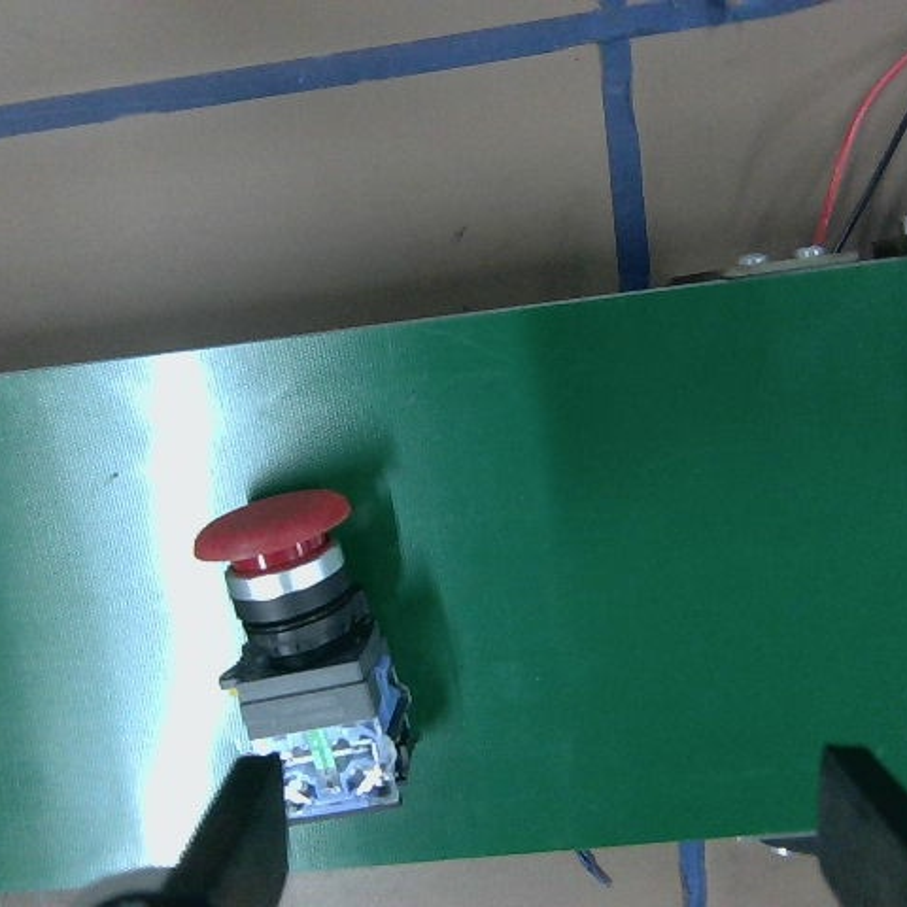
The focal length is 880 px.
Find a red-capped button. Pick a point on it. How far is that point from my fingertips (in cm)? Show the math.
Where the fingertips would meet: at (546, 770), depth ~ 16.0 cm
Red-capped button: at (274, 533), depth ~ 21.3 cm
Ahead = object depth - fingertip depth = 21.3 - 16.0 = 5.3 cm
Right of the fingertips ~ -6.2 cm
Down from the fingertips ~ -3.8 cm
Distance = sqrt(ahead**2 + right**2 + down**2) = sqrt(5.3**2 + (-6.2)**2 + (-3.8)**2) = 9.0 cm
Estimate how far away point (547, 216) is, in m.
0.287
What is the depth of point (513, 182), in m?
0.286
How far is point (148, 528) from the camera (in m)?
0.239
